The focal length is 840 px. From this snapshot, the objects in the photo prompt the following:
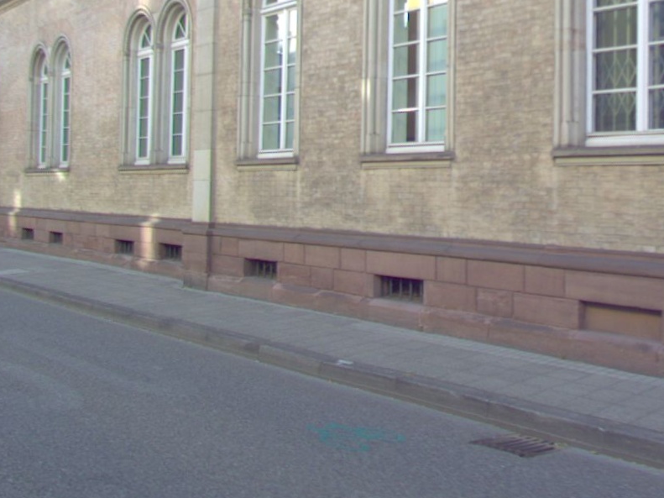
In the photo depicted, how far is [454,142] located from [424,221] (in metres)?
0.92

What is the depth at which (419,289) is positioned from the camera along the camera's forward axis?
9182 mm

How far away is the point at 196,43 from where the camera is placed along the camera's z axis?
12737 millimetres

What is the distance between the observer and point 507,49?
7665mm

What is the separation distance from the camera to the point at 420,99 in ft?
32.0

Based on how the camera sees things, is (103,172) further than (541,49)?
Yes

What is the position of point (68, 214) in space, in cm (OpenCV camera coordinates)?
(-527, -72, 1826)

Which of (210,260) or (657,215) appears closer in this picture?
(657,215)

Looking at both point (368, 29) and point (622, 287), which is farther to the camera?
point (368, 29)

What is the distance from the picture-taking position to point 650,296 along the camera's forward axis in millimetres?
6418

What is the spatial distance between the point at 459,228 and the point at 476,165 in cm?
64

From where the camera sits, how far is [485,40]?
7901mm

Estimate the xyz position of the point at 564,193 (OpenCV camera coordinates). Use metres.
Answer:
(2.06, -0.47, 7.19)

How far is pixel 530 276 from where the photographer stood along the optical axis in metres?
7.39

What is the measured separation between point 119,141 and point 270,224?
587cm

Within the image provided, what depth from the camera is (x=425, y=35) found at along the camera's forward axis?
9.69 metres

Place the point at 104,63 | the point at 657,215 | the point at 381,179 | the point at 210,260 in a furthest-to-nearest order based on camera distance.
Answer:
the point at 104,63, the point at 210,260, the point at 381,179, the point at 657,215

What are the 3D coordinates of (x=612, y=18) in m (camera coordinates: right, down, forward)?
(2.63, -2.10, 7.46)

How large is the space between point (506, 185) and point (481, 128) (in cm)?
64

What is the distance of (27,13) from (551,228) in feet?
55.0

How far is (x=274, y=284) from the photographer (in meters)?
11.1

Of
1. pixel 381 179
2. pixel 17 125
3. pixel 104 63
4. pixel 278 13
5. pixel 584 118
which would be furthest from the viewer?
pixel 17 125

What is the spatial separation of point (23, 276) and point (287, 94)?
6.62m
